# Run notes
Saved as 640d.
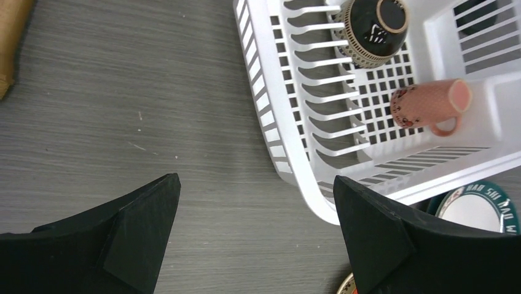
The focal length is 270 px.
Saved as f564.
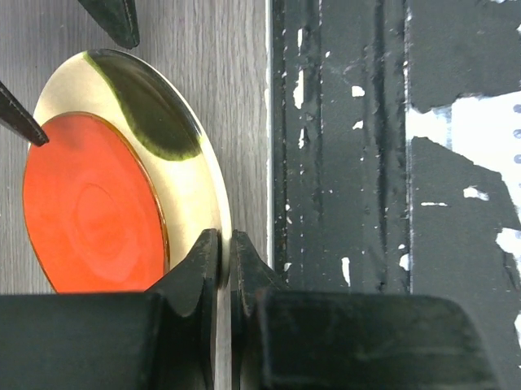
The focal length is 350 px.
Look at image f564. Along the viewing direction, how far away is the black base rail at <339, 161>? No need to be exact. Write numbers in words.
One hundred eighty-one millimetres.
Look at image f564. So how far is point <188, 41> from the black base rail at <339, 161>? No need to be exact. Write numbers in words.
One hundred nine millimetres.
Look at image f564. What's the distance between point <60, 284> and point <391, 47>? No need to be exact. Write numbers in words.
Two hundred fourteen millimetres.
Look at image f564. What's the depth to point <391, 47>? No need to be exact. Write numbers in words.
One hundred seventy-five millimetres.
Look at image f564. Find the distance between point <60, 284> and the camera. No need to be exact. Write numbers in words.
One hundred eighty-six millimetres.
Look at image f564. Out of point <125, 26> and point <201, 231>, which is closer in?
Point <201, 231>.
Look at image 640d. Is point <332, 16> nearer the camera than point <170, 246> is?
No.
